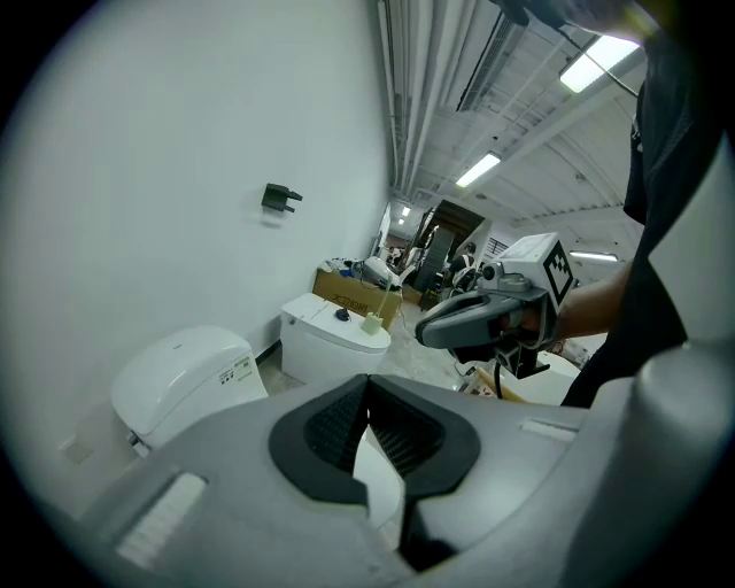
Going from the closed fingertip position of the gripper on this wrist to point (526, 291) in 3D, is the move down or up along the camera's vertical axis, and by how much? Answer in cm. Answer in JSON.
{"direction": "up", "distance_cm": 5.3}

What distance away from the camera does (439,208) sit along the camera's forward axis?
431.4cm

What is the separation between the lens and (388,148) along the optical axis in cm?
239.2

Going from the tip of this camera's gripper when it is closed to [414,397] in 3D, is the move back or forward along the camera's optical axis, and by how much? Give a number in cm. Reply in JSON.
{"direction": "back", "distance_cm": 3.7}

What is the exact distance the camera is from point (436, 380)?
161.1 cm

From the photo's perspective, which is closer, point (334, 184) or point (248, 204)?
point (248, 204)

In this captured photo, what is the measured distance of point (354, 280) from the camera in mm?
1584

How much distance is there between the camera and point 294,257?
3.714 feet

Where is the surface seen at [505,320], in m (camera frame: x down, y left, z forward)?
(0.030, -0.136, 0.140)

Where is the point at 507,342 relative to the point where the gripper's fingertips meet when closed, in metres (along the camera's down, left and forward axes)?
(0.007, -0.155, 0.054)

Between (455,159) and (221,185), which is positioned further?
(455,159)

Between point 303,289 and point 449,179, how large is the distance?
3.552 meters

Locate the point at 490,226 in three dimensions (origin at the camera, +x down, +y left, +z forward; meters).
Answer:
(-1.625, -3.171, 3.708)

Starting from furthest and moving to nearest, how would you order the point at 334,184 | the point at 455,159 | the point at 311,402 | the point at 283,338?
the point at 455,159 > the point at 334,184 > the point at 283,338 > the point at 311,402

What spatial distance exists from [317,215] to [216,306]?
0.921 metres

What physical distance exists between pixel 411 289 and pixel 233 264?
408.7cm

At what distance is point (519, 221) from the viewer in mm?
3421

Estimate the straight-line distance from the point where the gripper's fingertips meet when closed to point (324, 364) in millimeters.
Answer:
1019

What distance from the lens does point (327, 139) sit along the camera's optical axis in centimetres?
88.1

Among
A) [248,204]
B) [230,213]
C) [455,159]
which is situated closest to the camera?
[230,213]

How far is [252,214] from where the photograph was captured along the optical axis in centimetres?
62.8

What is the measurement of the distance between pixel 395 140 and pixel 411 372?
3036mm

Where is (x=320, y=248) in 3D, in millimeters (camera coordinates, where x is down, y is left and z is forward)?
(-381, 409, 1520)

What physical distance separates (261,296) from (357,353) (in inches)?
25.35

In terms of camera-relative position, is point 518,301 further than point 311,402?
Yes

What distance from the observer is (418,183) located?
384.8cm

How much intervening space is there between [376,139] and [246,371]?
244.6 cm
